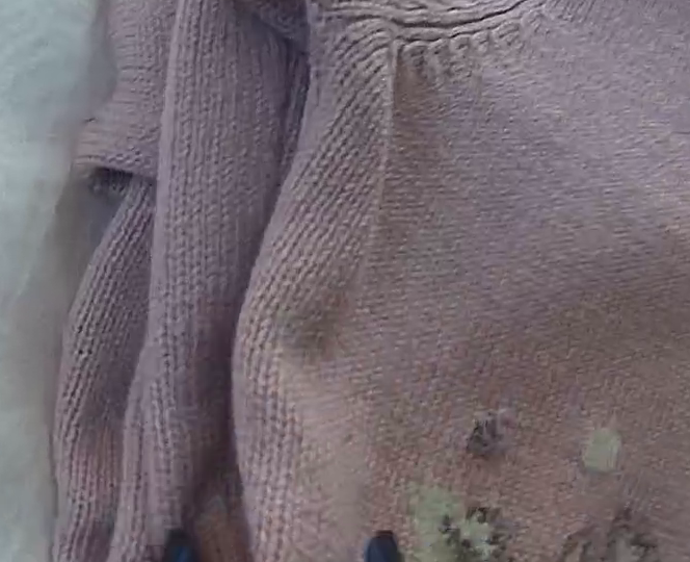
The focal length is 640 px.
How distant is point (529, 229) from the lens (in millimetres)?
144

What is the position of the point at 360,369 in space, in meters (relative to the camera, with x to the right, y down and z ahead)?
(0.003, 0.018, 0.126)

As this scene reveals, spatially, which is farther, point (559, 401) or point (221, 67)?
point (559, 401)

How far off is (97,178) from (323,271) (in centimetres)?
6.4

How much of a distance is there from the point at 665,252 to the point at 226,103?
114 mm

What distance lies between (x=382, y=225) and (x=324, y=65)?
0.114 ft

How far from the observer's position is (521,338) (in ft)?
0.470

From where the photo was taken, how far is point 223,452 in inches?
4.52

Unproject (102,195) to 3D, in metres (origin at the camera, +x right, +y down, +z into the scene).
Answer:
(-0.057, -0.022, 0.143)

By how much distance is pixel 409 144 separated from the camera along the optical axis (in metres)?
0.133

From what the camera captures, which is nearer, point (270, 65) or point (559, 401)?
point (270, 65)

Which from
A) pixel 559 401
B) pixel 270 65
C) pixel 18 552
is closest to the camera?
pixel 18 552

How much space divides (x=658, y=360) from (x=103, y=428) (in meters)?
0.140

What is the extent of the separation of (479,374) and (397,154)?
0.051 m

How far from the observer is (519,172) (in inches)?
5.67

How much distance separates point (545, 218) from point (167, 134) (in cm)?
8.6

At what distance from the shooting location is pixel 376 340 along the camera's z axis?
12.9cm

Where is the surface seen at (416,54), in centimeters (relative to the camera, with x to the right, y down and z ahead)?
(1.6, -4.9, 13.1)

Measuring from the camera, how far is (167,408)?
0.112 m

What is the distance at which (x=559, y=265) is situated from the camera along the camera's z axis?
0.146 m

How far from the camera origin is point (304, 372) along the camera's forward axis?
115 millimetres

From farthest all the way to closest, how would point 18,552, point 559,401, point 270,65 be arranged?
point 559,401
point 270,65
point 18,552

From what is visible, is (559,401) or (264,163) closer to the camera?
(264,163)
